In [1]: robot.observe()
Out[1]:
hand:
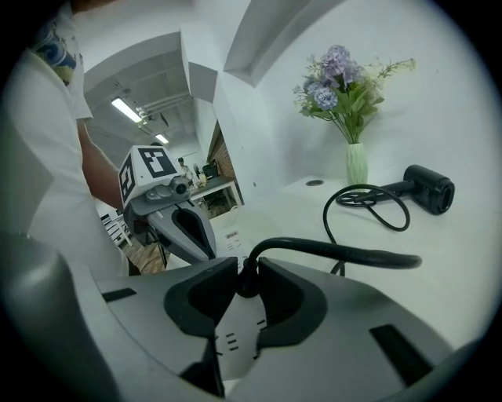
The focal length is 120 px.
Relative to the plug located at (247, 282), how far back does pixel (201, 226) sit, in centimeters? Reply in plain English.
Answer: Pixel (201, 226) sits 7.5 cm further back.
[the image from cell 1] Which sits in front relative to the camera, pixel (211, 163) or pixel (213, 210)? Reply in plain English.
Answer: Closer: pixel (213, 210)
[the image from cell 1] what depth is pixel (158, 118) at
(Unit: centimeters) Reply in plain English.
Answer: 242.8 cm.
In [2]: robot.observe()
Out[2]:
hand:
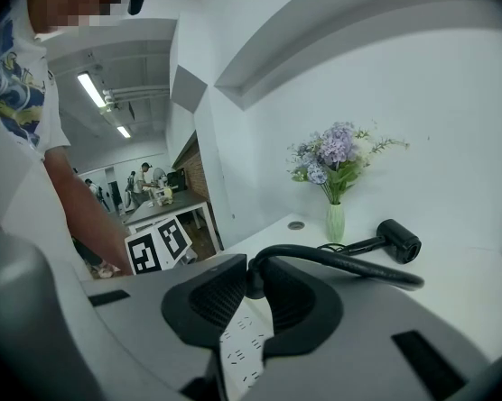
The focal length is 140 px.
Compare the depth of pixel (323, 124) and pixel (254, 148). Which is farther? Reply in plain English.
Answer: It would be pixel (254, 148).
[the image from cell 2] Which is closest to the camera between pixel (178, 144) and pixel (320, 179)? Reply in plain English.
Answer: Should be pixel (320, 179).
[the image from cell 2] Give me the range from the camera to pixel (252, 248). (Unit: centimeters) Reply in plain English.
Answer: About 45.7 cm from the camera.
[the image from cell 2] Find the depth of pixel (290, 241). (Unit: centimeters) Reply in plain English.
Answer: 44.3 cm or so.
